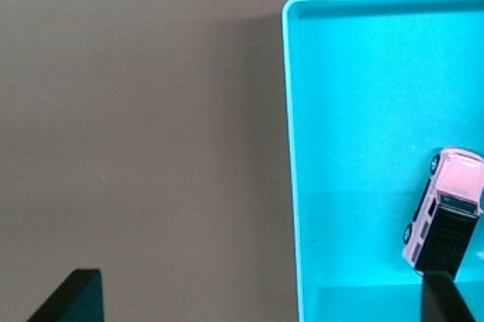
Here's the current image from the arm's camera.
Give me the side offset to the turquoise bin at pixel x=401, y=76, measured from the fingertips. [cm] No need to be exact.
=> 12 centimetres to the right
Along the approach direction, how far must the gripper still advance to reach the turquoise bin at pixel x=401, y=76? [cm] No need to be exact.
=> 39 centimetres
